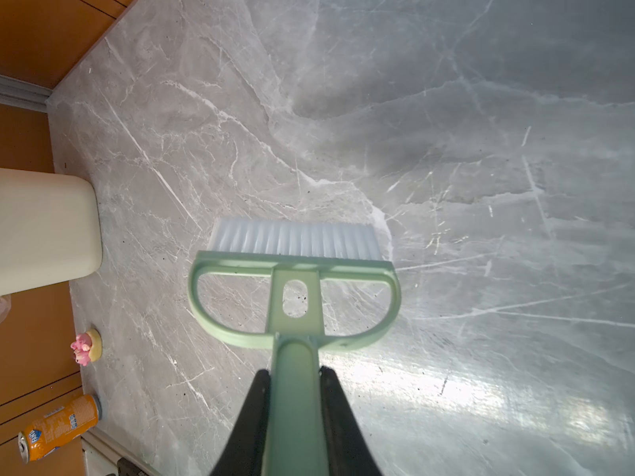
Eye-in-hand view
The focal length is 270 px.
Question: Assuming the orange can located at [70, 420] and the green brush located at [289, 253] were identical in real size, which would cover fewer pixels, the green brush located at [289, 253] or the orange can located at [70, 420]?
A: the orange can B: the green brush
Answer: A

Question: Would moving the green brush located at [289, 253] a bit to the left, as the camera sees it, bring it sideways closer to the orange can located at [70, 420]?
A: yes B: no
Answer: A

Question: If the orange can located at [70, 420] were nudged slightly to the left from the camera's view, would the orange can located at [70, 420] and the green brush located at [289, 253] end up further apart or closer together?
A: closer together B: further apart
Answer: B

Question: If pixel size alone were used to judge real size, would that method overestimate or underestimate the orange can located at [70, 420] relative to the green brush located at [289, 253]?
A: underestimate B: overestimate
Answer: A

